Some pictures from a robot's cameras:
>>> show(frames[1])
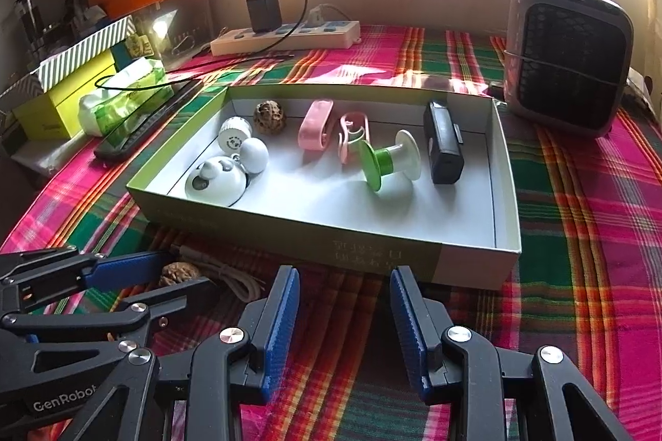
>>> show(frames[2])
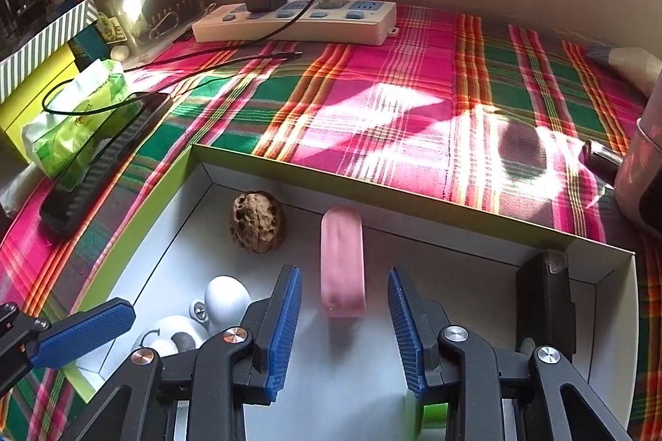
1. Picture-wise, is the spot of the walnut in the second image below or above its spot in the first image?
below
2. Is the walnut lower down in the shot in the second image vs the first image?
yes
